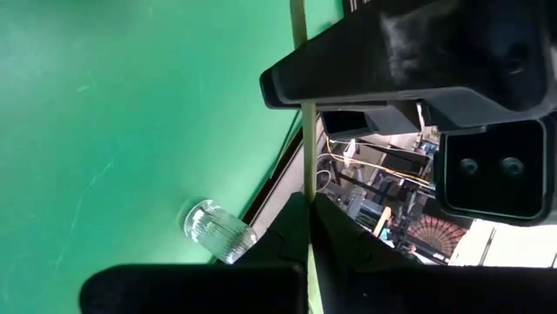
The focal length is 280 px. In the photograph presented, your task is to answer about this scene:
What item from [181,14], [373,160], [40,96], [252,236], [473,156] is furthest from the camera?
[373,160]

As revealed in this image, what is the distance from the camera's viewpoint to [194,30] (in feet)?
1.033

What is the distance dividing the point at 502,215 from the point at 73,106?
319mm

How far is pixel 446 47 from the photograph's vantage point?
8.4cm

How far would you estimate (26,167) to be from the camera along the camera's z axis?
0.768 ft

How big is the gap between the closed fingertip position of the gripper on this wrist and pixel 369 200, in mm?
3519

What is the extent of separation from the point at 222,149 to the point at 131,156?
14.4 cm

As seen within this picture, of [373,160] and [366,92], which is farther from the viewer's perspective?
[373,160]

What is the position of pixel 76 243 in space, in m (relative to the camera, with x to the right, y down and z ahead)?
(-0.219, 0.091, 0.296)

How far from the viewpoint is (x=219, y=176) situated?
0.454 m

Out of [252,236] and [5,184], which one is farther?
[252,236]

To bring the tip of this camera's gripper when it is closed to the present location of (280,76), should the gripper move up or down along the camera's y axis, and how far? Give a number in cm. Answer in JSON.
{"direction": "up", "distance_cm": 4.4}

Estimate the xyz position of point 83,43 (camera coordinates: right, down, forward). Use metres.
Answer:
(-0.167, -0.097, 0.233)

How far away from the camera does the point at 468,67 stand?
8.5cm

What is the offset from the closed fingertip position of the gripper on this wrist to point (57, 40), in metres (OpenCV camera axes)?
(-0.187, -0.111, 0.109)

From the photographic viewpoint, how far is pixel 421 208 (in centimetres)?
312.9

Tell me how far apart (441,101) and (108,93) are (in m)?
0.281

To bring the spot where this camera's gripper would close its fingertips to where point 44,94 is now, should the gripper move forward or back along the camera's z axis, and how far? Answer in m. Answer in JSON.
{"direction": "forward", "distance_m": 0.116}

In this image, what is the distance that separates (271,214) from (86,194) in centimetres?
39.3

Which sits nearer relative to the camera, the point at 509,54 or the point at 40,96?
the point at 509,54

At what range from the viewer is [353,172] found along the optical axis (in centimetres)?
370.4

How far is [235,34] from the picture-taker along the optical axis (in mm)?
366

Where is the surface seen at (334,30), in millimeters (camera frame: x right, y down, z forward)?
(16, -38, 85)

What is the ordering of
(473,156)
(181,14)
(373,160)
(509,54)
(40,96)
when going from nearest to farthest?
1. (509,54)
2. (473,156)
3. (40,96)
4. (181,14)
5. (373,160)

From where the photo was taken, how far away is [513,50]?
8.2 centimetres

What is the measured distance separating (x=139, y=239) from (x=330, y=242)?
1.204 feet

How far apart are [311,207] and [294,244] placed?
0.027 meters
